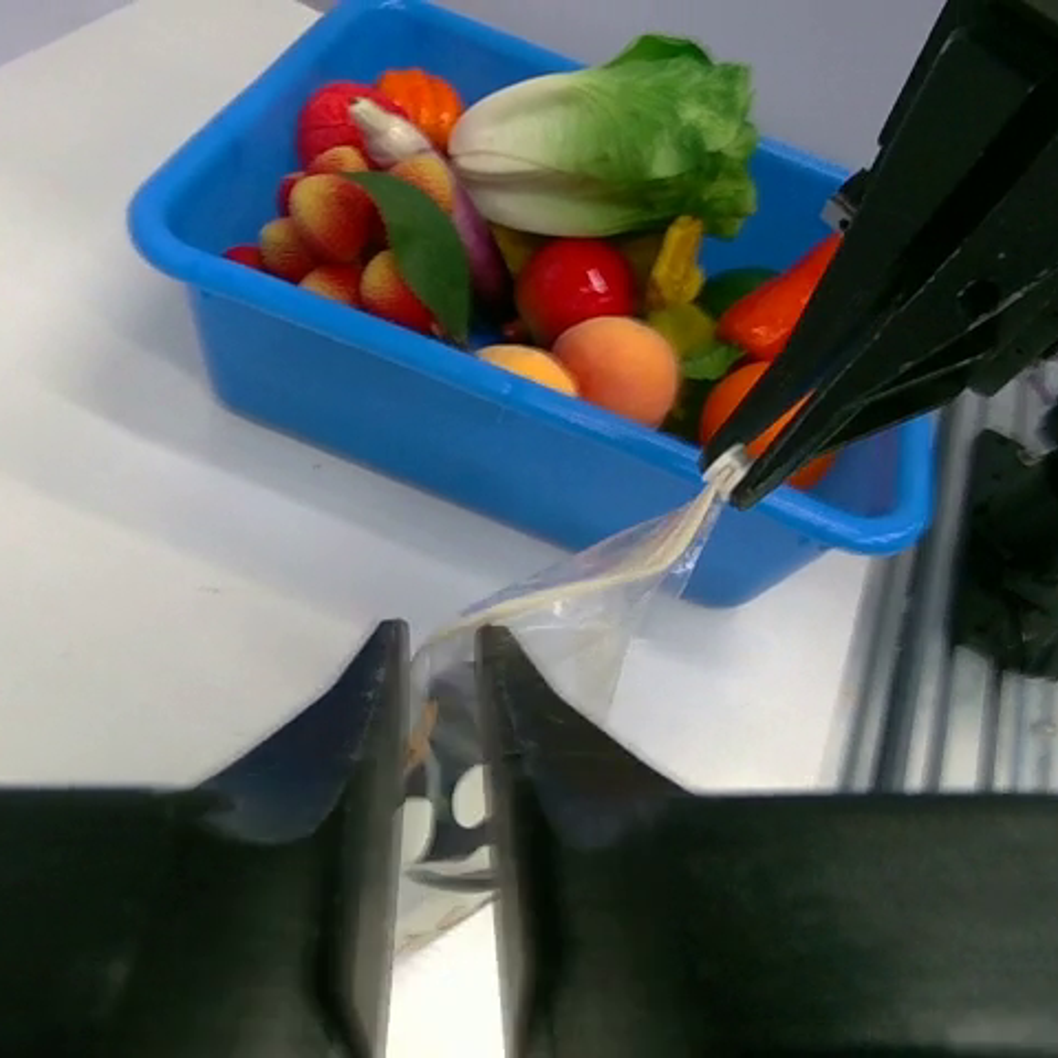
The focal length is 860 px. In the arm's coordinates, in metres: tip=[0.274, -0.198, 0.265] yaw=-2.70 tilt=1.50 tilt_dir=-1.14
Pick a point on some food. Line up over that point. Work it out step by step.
Food: pixel (624, 369)
Where the gripper would land: (334, 944)
Error right in the image: about 0.123 m
Error up in the image: about 0.274 m
Image right, in the arm's axes = (cos(yaw), sin(yaw)) = (cos(-2.70), sin(-2.70)) = (-0.904, -0.427)
Image up, in the arm's axes = (-sin(yaw), cos(yaw)) = (0.427, -0.904)
Move = error right * image right + error up * image up = 0.123 * (-0.904, -0.427) + 0.274 * (0.427, -0.904) = (0.006, -0.300) m
New position = tip + move = (0.274, -0.198) + (0.006, -0.300) = (0.280, -0.498) m
Distance to move = sqrt(0.006^2 + (-0.300)^2) = 0.300 m
Lined up already (within 0.02 m)? 0.300 >= 0.02, so no
